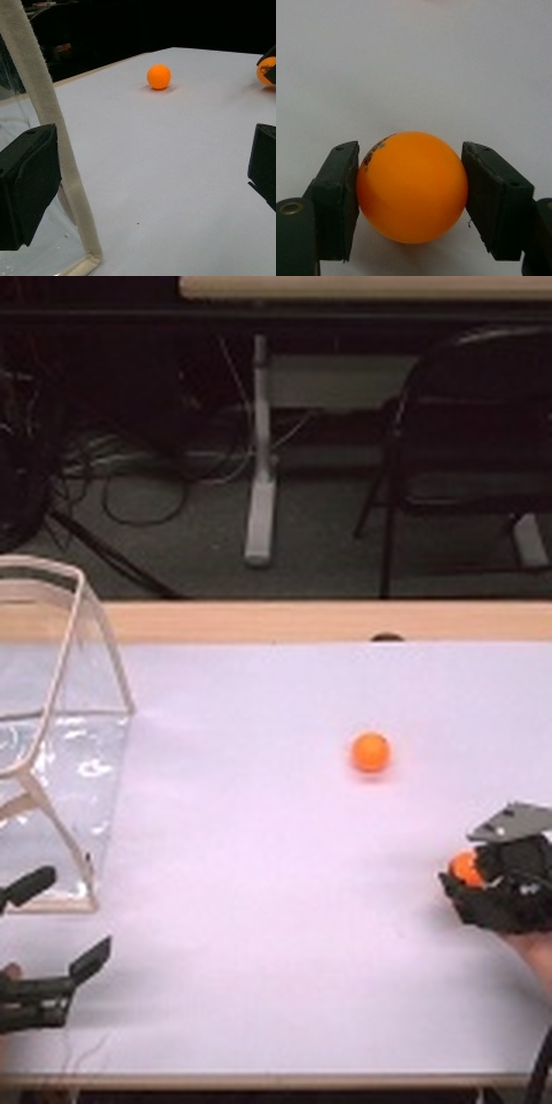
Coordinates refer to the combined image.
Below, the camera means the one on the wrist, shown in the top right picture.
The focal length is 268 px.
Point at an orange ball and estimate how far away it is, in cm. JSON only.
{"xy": [411, 184], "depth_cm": 7.3}
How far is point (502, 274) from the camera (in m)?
0.118
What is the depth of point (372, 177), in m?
0.077
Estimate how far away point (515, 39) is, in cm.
17.4
